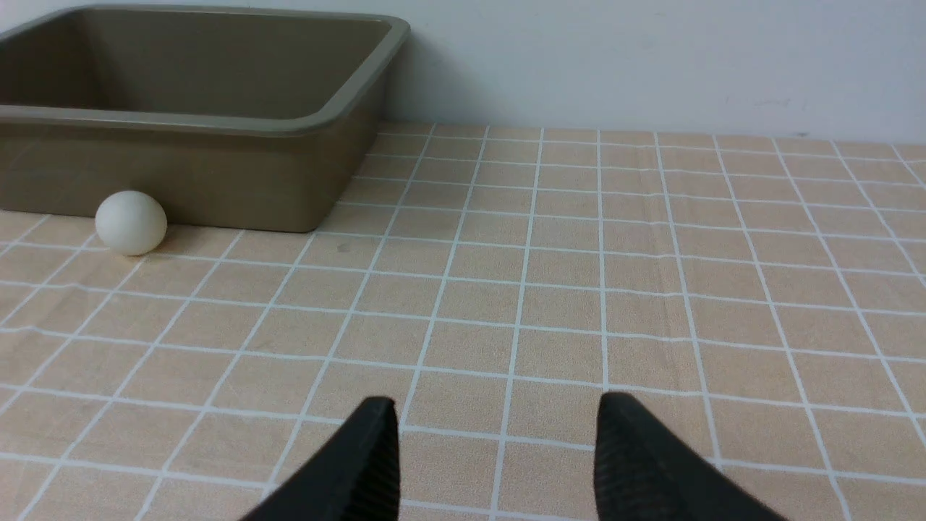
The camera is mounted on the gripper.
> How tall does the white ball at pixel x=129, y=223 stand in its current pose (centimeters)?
4.1 centimetres
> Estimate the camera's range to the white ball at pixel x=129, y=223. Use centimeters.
39.8 centimetres
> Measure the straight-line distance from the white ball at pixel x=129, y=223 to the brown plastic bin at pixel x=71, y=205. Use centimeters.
8.6 centimetres
